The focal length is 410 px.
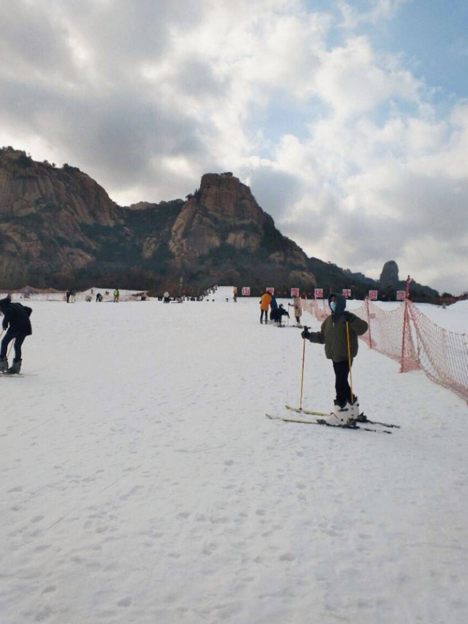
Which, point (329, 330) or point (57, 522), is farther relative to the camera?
point (329, 330)

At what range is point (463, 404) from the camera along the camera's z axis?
346 inches

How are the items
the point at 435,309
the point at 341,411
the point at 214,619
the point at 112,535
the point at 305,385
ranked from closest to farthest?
the point at 214,619 < the point at 112,535 < the point at 341,411 < the point at 305,385 < the point at 435,309

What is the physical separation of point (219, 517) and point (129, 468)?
144cm

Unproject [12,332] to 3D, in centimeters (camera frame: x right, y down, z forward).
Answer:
(-544, 50, 987)

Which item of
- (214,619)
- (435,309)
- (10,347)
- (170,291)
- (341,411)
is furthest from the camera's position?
(170,291)

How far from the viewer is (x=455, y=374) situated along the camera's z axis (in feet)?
39.8

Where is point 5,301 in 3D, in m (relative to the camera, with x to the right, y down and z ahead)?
(-5.70, -0.27, 9.97)

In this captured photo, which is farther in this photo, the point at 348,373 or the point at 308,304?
the point at 308,304

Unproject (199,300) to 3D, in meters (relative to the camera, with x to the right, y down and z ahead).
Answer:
(-4.88, -1.67, 57.37)

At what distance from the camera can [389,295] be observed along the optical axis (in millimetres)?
76991

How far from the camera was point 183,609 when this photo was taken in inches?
108

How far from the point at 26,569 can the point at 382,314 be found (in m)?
30.6

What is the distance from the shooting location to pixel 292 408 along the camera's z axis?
25.7 ft

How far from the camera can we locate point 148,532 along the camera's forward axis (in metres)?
3.54

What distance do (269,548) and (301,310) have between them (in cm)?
2135

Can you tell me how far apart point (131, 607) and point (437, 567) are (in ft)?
7.51

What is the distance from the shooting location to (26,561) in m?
3.08

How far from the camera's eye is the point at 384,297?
2910 inches

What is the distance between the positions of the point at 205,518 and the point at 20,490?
191cm

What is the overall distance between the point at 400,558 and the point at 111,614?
2.20 metres

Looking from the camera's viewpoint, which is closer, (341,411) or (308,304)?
(341,411)

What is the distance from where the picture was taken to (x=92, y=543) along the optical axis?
3348 mm
